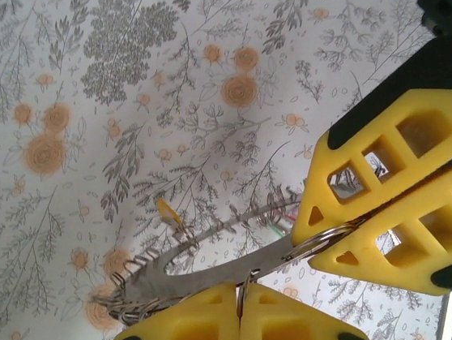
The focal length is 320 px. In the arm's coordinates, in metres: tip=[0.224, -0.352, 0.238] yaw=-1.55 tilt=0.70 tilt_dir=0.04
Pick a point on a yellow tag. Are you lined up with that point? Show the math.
Yellow tag: at (168, 213)
Going straight down, the gripper lands at: (241, 274)
Gap right in the picture ≈ -0.074 m
Gap up in the picture ≈ 0.062 m
Picture right, in the arm's axes = (cos(yaw), sin(yaw)) = (cos(-1.55), sin(-1.55)) = (0.021, -1.000)
Picture up, in the arm's axes = (-sin(yaw), cos(yaw)) = (1.000, 0.021)
Move = gap right × picture right + gap up × picture up = -0.074 × (0.021, -1.000) + 0.062 × (1.000, 0.021) = (0.060, 0.075) m
New position = tip + move = (0.224, -0.352) + (0.060, 0.075) = (0.284, -0.277) m
Distance to move = √(0.060² + 0.075²) = 0.096 m
Lined up (within 0.02 m)? 0.096 ≥ 0.02, so no
